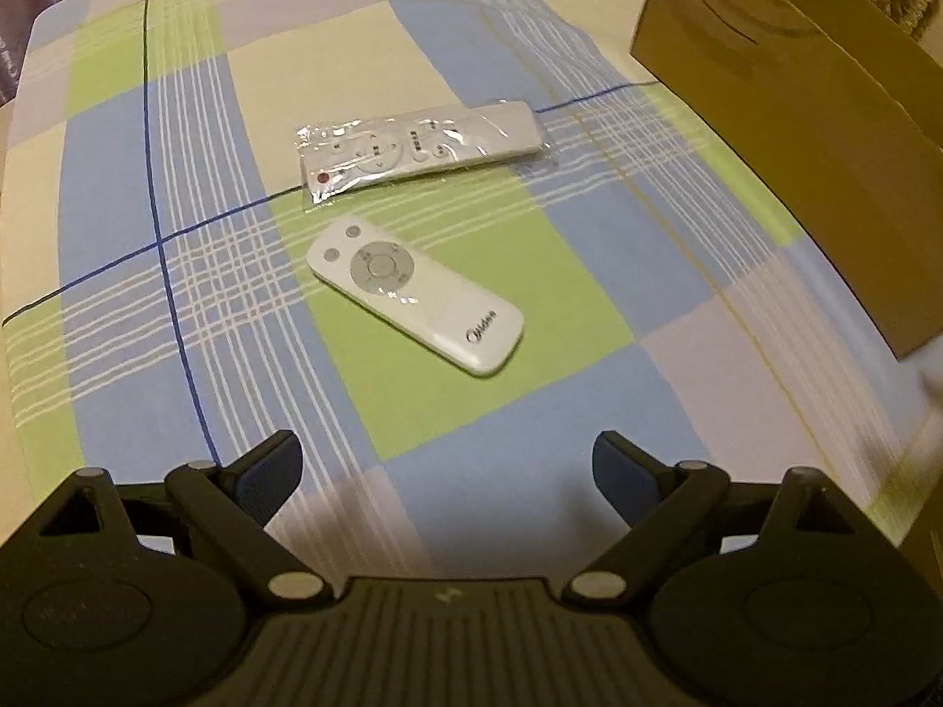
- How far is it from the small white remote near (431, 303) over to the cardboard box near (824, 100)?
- Estimated: 28.4 cm.
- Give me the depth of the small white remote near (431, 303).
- Roughly 25.2 cm from the viewpoint.
